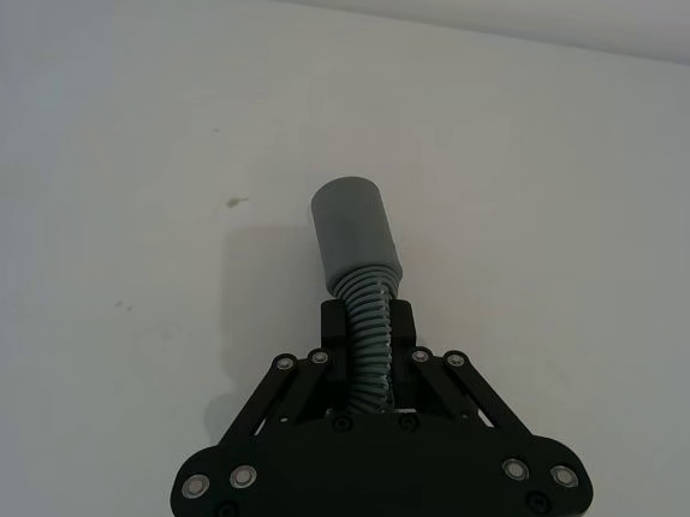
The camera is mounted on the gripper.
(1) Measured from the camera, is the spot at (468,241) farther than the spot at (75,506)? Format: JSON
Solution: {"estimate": true}
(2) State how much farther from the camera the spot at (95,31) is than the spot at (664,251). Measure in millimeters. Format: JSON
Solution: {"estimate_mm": 87}
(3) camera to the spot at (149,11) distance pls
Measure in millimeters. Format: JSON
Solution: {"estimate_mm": 281}
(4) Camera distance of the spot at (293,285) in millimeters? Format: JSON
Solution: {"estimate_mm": 176}
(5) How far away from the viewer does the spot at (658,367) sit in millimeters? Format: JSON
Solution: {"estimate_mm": 160}
